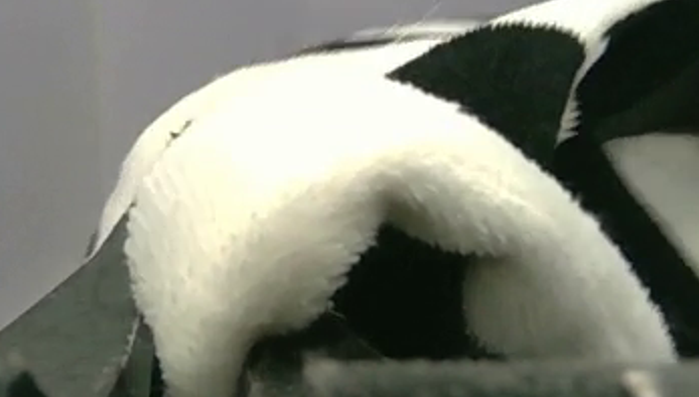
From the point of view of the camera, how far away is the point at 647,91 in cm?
23.6

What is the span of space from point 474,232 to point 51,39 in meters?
0.823

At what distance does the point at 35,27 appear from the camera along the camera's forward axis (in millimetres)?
804

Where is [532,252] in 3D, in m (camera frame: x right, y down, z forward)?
(0.018, 0.005, 0.095)

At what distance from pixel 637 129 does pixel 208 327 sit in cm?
18.4

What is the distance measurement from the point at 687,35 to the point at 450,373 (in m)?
0.218

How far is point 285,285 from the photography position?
0.080 meters

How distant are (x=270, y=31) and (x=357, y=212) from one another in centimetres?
72.3

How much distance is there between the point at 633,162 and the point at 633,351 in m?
0.148

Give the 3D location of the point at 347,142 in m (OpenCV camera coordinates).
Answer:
(0.000, -0.005, 0.084)

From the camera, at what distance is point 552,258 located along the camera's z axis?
9.6 centimetres

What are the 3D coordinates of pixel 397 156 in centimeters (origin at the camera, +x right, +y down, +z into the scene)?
(0.4, -0.4, 8.5)

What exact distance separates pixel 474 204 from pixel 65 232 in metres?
0.921

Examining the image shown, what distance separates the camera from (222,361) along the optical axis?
8.1 centimetres

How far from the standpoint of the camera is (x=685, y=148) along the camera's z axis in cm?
25.4

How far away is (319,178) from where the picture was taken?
0.081 metres

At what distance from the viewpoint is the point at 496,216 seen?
0.298ft

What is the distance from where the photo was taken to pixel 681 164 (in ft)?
0.821
